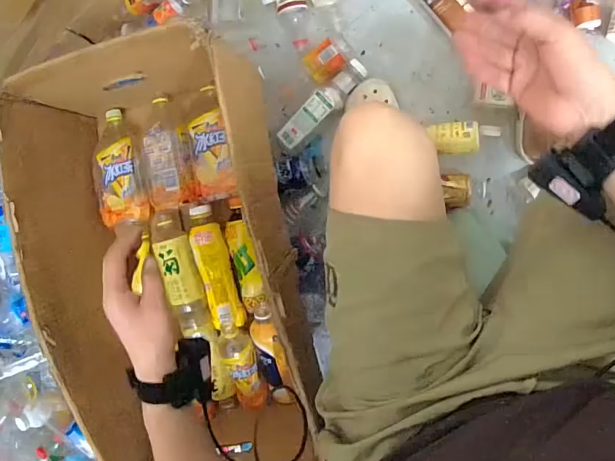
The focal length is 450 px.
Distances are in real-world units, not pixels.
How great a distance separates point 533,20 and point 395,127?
0.15 metres

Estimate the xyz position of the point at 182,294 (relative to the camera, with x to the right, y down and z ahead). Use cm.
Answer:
(-21.6, 11.2, 74.1)

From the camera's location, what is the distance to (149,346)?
39.7 centimetres

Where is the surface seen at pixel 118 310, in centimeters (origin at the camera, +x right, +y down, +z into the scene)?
(-18.2, 7.9, 39.4)

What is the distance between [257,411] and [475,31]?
714 millimetres

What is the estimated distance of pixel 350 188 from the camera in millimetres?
379

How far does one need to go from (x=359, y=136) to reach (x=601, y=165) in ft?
0.65

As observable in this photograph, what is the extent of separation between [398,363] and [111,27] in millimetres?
831

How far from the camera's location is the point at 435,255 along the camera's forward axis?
0.38 metres

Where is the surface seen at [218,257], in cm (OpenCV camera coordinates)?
(-15.0, 4.6, 74.5)

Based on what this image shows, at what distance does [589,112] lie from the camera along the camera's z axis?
25.6 cm

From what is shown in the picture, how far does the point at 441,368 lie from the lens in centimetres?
39.2

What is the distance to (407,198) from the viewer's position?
37.2 centimetres

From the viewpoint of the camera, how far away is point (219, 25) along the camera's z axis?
79.1 cm

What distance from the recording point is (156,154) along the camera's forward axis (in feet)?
2.28

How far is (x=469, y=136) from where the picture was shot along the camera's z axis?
709mm
